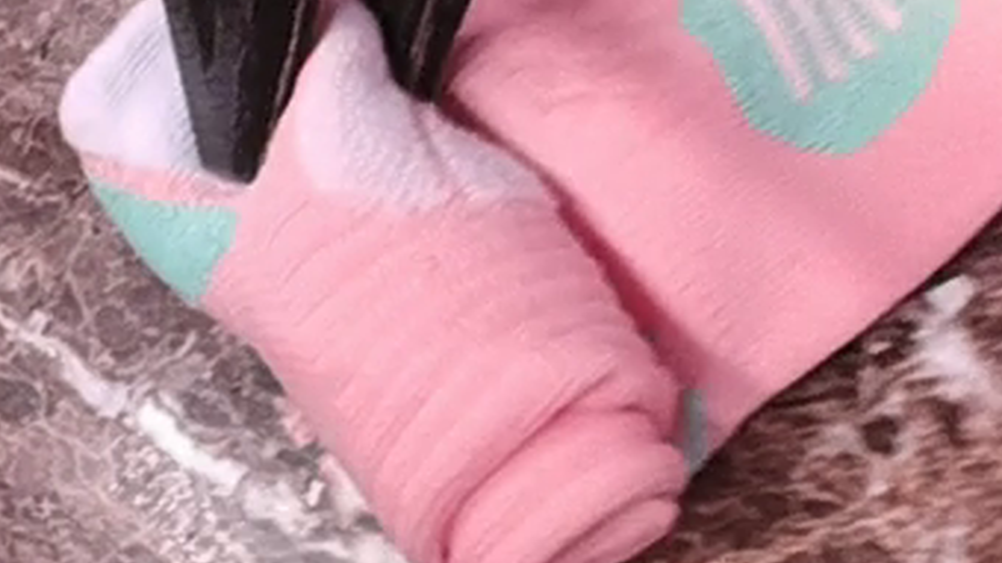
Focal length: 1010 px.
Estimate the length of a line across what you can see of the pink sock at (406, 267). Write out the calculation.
Physical span ≈ 4.0 cm
Opposite edges: (280, 379), (523, 165)
Span in pixels = √((523 - 280)² + (379 - 165)²) = 324 px
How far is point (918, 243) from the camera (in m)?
0.14
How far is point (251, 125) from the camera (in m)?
0.12
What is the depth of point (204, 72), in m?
0.13
